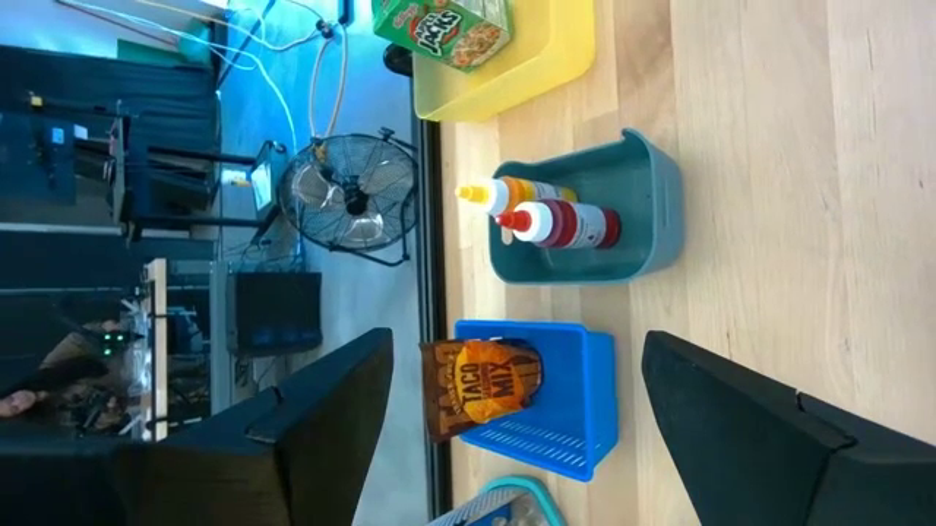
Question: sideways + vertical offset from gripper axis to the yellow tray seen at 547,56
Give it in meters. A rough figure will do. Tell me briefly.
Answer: Move 0.05 meters to the right and 0.09 meters up.

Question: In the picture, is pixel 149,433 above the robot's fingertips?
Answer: No.

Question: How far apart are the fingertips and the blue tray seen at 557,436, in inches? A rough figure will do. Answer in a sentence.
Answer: Measured at the fingertips, my distance to the blue tray seen at 557,436 is 13 inches.

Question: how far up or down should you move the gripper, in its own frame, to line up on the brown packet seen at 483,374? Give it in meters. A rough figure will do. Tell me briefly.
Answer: Shift 0.17 meters down.

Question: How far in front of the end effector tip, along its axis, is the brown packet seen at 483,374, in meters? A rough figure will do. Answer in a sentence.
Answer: The approach depth from the fingertips to the brown packet seen at 483,374 is about 0.26 meters.

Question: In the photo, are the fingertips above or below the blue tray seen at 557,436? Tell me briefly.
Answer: In the photo, the fingertips are above the blue tray seen at 557,436.

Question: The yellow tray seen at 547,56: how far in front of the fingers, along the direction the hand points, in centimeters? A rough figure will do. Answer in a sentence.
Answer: Measured along the approach axis, the fingertips are short of the yellow tray seen at 547,56 by 31 centimeters.

